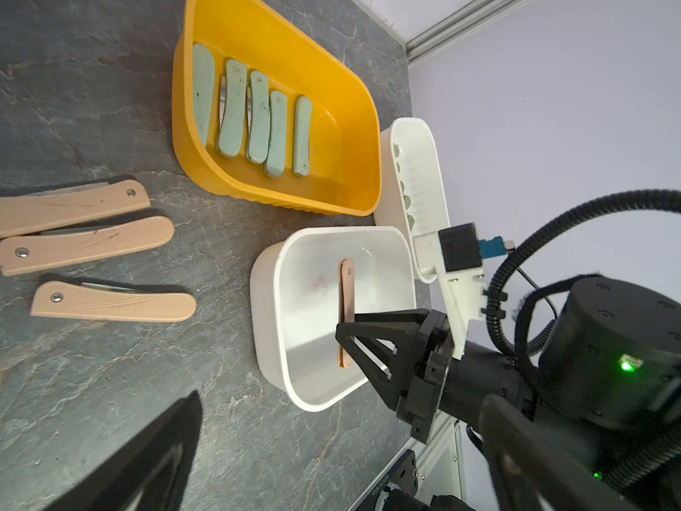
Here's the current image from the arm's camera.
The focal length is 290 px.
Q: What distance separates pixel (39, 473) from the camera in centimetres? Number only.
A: 17.7
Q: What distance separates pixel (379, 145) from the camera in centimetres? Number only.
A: 37.7
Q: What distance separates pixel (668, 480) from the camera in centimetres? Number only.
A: 14.8
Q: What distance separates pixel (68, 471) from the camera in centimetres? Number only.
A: 18.7
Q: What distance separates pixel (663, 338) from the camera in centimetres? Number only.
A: 13.2
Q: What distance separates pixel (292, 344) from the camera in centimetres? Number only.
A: 33.4
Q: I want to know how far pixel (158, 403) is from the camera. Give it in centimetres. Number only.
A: 22.9
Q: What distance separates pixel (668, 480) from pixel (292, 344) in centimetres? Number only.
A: 28.7
